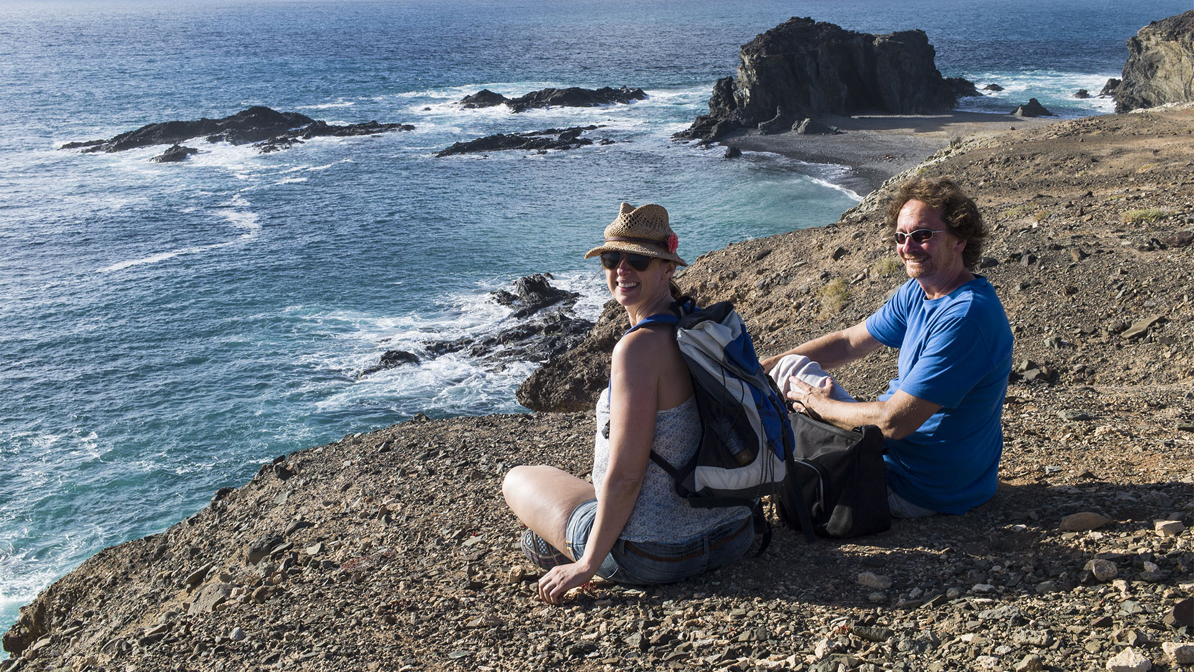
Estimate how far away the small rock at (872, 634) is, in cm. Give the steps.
Opposite edges: (851, 629), (892, 635)
Real size ≈ 18.8 cm
Size in the image = √((892 - 851)² + (635 - 629)²) = 41 px
Focal length ≈ 830 px
Distance = focal length × real size / size in the image = 830 × 18.8 / 41 = 380.6 cm
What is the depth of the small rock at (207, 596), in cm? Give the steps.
Opposite edges: (189, 614), (227, 583)
Real size ≈ 39.8 cm
Size in the image = √((227 - 189)² + (614 - 583)²) = 49 px
Distance = focal length × real size / size in the image = 830 × 39.8 / 49 = 674.2 cm
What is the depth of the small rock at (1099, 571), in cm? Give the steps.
Opposite edges: (1083, 568), (1118, 568)
Real size ≈ 15.6 cm
Size in the image = 1118 - 1083 = 35 px
Distance = focal length × real size / size in the image = 830 × 15.6 / 35 = 369.9 cm
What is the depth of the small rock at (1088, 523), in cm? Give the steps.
Opposite edges: (1058, 528), (1110, 519)
Real size ≈ 27.4 cm
Size in the image = √((1110 - 1058)² + (528 - 519)²) = 53 px
Distance = focal length × real size / size in the image = 830 × 27.4 / 53 = 429.1 cm
